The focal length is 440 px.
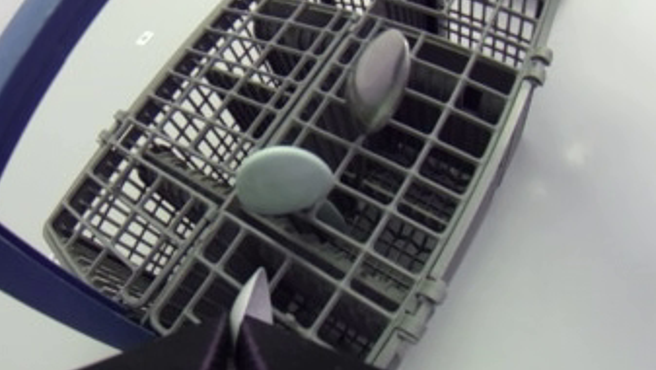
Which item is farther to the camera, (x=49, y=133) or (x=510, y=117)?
(x=49, y=133)

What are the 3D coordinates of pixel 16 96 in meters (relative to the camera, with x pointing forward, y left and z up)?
(0.066, 0.057, 0.018)

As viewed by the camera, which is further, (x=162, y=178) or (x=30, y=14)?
(x=162, y=178)

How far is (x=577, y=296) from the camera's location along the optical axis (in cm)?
21.9

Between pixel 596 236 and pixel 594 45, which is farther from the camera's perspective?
pixel 594 45

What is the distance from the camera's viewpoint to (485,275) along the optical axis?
0.776ft

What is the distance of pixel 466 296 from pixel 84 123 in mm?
350

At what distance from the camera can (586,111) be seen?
26.8 centimetres

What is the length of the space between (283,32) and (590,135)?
214 mm

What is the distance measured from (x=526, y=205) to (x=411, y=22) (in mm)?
135

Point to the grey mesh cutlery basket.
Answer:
[191, 184]

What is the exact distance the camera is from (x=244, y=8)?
0.672 feet

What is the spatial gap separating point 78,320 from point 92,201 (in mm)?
81

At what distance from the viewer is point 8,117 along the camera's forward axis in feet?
0.217

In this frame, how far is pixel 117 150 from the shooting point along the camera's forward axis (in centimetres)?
17.5

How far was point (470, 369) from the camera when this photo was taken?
21.5 centimetres

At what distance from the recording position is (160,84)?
187mm

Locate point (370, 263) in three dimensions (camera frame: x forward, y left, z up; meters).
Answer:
(0.132, -0.013, -0.023)
